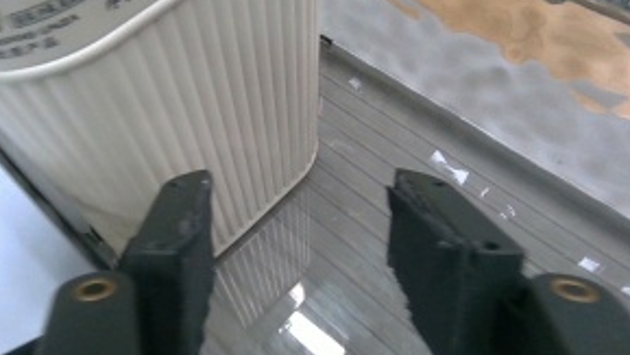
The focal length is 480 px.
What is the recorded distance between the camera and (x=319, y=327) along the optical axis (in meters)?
0.173

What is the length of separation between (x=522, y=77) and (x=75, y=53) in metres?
0.157

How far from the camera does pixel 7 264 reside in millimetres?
183

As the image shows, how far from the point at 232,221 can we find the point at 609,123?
0.135 meters

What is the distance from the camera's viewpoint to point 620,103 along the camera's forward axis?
166mm

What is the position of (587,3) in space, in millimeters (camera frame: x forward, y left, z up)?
(150, -80, 52)

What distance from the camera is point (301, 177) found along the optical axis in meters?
0.199

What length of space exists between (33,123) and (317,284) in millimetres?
119

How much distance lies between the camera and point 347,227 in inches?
7.61

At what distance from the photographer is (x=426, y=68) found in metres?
0.214

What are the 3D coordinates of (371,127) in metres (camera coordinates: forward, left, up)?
(0.218, -0.025, 0.023)

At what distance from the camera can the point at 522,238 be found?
19.2 cm

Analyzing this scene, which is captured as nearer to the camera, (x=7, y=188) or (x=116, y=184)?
(x=116, y=184)

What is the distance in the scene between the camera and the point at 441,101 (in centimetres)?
22.0

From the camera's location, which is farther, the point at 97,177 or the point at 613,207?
the point at 613,207

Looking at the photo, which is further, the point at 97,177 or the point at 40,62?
the point at 97,177

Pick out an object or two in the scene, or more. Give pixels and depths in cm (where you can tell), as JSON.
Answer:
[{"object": "shiny tray floor", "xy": [476, 138], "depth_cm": 21.4}, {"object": "ribbed cream bottle", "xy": [160, 83]}]

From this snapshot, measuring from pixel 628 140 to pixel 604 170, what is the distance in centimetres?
1.9
